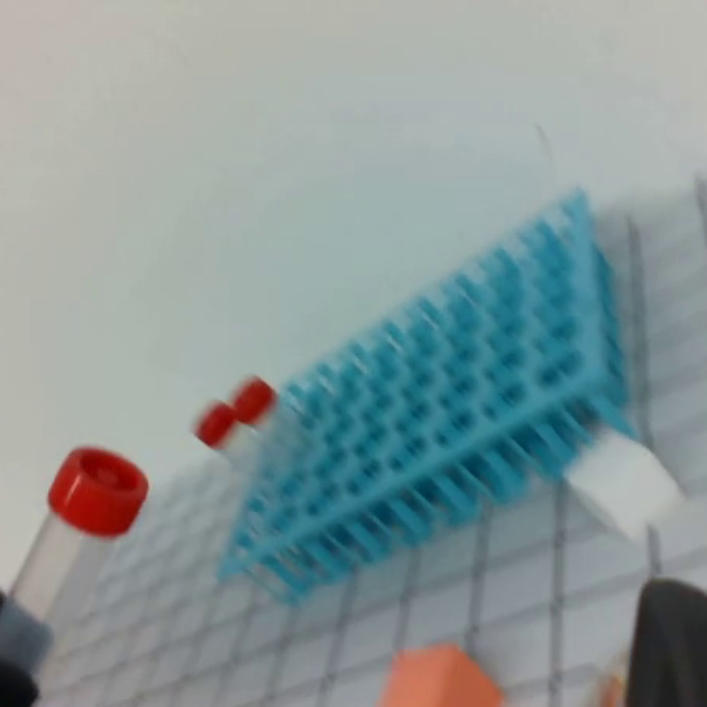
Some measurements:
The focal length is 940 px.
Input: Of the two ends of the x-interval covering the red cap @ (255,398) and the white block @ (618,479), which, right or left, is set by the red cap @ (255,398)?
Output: left
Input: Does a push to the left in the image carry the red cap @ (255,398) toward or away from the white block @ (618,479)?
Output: away from
